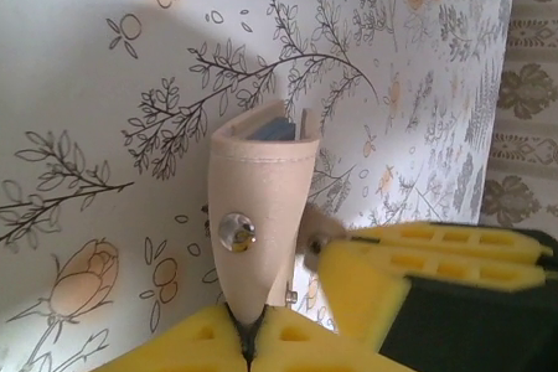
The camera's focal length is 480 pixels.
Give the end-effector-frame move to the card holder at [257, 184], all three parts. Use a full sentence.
Getting the fingertips onto the card holder requires moving 0.1 in right, 1.2 in up and 0.1 in forward.
